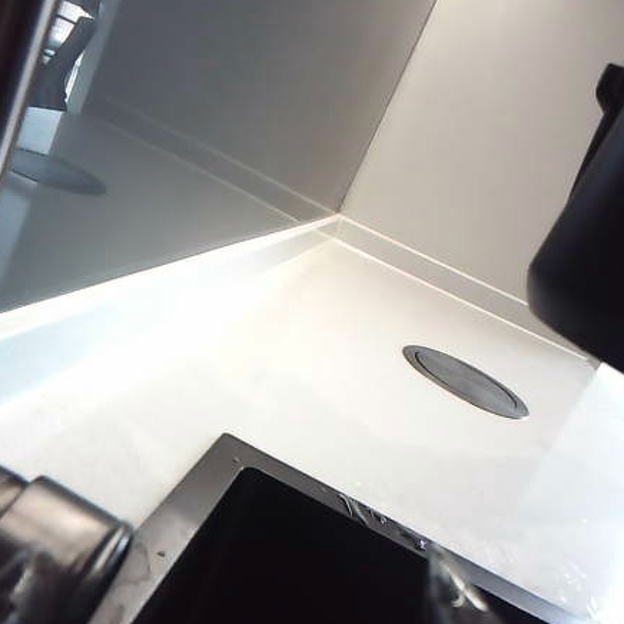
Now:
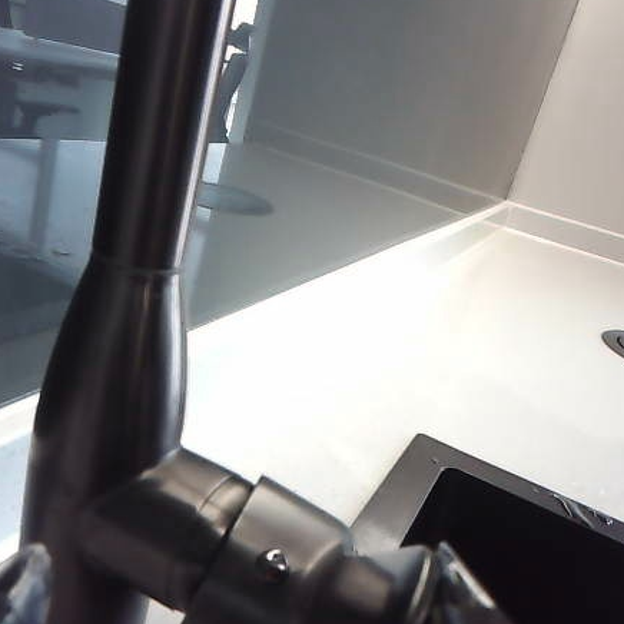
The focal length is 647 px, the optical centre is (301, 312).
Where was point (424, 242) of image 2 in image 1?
[255, 245]
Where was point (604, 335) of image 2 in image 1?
[405, 350]
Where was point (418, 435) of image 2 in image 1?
[224, 435]
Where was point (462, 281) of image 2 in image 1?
[288, 286]
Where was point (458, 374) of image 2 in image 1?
[271, 377]
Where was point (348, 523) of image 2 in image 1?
[137, 520]
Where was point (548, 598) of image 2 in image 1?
[324, 590]
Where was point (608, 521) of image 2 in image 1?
[382, 520]
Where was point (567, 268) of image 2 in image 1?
[384, 283]
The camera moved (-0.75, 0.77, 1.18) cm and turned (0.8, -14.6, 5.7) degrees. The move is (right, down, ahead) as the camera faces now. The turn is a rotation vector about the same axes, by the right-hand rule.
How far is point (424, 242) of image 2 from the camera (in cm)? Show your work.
Same point in image 1: (255, 245)
Lens distortion: small
Without the rotation = (255, 245) rotated by (-0.8, 14.6, -5.7) degrees = (415, 250)
Disparity in x = 415 − 424 = -9 px, too small to triangulate
Estimated depth ≈ 72.9 cm
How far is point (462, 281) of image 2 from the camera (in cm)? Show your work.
Same point in image 1: (288, 286)
Lens distortion: small
Without the rotation = (288, 286) rotated by (-0.8, 14.6, -5.7) degrees = (453, 288)
Disparity in x = 453 − 462 = -9 px, too small to triangulate
Estimated depth ≈ 82.5 cm
